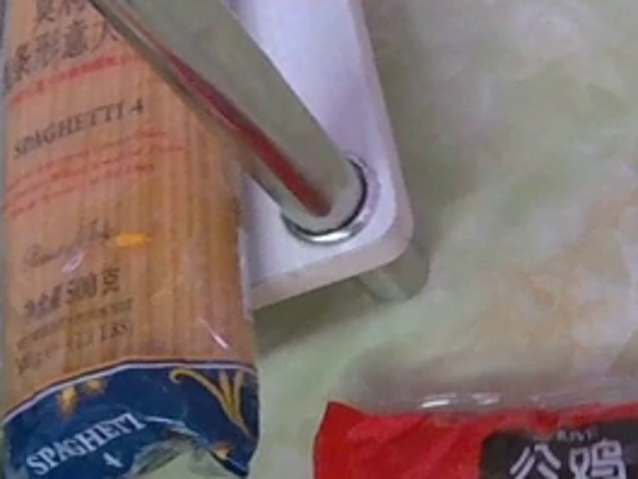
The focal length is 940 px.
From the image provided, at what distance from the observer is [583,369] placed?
302 millimetres

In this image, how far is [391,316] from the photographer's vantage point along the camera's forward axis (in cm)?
33.7

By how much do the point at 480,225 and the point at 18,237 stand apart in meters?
0.152

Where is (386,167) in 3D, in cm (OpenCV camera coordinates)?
(2.1, -2.2, 28.4)

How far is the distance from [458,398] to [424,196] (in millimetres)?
78

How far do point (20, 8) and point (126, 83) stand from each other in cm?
6.2

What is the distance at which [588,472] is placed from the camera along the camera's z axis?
24.4 cm

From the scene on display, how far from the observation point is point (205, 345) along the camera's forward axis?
0.849 feet

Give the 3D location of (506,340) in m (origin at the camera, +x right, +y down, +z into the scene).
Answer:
(0.064, 0.035, 0.317)

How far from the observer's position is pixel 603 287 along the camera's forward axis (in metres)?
0.310

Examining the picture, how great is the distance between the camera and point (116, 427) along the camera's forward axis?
0.831 feet

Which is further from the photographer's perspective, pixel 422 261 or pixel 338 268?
pixel 422 261

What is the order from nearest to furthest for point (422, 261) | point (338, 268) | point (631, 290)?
1. point (338, 268)
2. point (631, 290)
3. point (422, 261)

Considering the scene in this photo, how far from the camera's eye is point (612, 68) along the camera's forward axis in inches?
13.33

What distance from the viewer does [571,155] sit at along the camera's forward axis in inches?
13.08

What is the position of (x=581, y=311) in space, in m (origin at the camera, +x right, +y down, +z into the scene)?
(0.089, 0.025, 0.309)

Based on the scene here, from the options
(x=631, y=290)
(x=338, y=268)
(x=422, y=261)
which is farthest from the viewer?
(x=422, y=261)

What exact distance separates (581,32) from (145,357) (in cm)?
20.6

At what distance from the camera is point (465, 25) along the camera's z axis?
37.2 cm

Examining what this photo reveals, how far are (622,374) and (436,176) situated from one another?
10.2 centimetres

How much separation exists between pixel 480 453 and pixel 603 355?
0.068m
